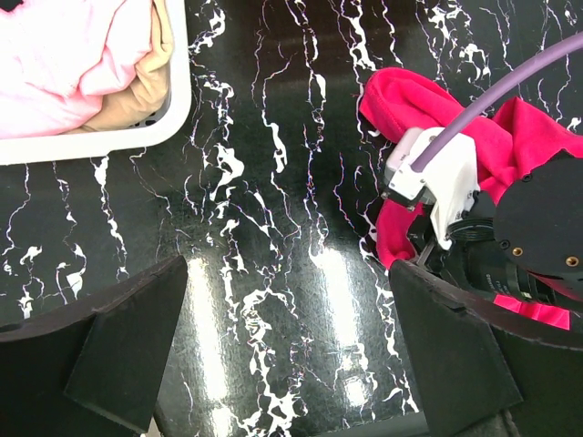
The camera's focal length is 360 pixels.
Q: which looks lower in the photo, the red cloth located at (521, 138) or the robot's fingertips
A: The robot's fingertips.
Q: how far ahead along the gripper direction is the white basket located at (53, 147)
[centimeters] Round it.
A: 11 centimeters.
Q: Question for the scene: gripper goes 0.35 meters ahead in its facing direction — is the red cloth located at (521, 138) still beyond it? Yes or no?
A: No.
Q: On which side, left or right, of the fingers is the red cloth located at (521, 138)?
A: Right.
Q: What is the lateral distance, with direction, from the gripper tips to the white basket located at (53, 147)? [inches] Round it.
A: 6 inches left.
